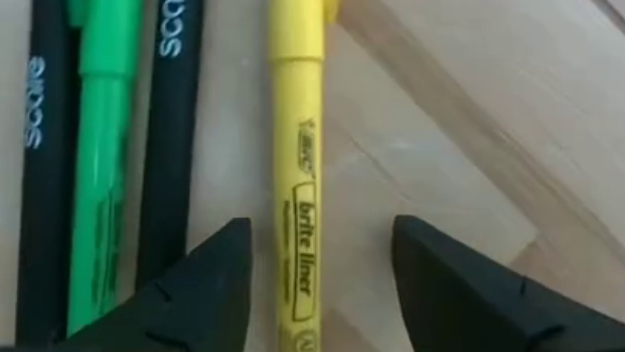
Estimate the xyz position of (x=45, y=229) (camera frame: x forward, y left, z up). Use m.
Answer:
(0.095, 0.052, -0.010)

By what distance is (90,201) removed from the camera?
94 millimetres

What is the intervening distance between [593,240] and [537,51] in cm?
4.1

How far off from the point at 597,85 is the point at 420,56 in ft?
0.124

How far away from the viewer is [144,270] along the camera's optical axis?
9.8 cm

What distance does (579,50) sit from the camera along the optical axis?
0.351 feet

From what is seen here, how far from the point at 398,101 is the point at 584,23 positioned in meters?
0.042

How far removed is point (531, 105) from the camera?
107 millimetres

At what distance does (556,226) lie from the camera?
0.108 meters

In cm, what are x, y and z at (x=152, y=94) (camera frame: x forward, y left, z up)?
(9.7, 3.1, 1.6)

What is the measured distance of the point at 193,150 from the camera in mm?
103

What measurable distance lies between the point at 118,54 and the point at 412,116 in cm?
6.0

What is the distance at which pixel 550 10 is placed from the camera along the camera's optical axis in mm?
106

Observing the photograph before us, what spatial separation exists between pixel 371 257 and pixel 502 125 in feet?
0.126

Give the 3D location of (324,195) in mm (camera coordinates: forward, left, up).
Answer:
(105, -2, -4)

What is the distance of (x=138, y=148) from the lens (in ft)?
0.334

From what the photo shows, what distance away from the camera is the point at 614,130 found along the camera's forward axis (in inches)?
4.25

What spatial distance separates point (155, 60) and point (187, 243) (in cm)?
3.7
